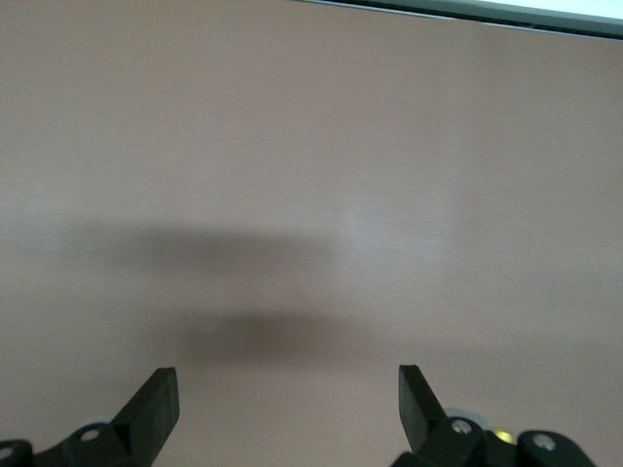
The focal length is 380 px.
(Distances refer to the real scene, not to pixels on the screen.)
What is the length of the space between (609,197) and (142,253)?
0.363 meters

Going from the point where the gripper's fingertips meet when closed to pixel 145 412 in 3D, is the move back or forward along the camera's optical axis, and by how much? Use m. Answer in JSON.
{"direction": "back", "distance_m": 0.043}

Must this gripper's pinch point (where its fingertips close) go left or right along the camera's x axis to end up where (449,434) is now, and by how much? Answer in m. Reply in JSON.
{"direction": "right", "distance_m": 0.047}

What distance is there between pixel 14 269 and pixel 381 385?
0.288 metres

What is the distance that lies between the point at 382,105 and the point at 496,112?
0.298 ft

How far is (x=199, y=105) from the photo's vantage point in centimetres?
28.8

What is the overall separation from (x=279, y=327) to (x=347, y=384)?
2.60 inches

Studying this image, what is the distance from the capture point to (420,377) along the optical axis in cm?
13.6

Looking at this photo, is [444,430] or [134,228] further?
[134,228]

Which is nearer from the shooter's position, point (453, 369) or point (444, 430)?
point (444, 430)

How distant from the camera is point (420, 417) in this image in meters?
0.118

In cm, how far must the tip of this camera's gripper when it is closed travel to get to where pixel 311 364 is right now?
12.3

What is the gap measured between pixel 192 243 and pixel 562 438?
247 millimetres

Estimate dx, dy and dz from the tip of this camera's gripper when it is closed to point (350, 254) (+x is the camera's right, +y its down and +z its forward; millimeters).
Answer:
(39, -45, 121)

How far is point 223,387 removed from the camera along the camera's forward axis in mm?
278

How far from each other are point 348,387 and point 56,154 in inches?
11.12

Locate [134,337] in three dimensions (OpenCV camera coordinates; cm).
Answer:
(-13.3, 7.6, 27.8)

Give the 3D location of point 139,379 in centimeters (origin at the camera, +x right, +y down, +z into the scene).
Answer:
(-12.9, 10.7, 27.7)

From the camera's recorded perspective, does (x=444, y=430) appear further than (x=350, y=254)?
No

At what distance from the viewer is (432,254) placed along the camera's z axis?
28.7 centimetres

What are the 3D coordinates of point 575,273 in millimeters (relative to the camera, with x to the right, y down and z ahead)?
(203, 30, 289)

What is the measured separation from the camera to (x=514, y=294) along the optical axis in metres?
0.287

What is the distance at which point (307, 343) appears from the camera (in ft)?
0.922

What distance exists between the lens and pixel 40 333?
277 mm

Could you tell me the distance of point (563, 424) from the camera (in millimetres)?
283
